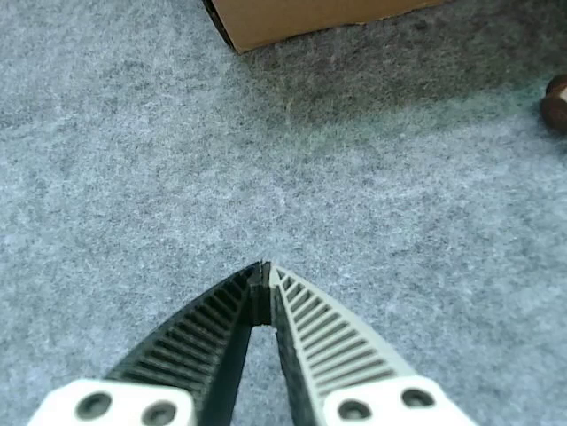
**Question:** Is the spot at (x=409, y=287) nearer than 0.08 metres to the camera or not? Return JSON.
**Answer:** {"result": false}

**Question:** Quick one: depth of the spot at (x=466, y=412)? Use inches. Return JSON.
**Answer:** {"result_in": 4.8}

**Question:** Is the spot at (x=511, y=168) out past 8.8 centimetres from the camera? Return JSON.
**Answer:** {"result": true}

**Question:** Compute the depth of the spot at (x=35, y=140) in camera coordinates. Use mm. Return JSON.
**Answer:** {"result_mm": 156}

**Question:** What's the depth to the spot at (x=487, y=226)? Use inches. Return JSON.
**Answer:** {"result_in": 5.1}

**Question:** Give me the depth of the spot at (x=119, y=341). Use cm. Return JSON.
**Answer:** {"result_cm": 13.8}

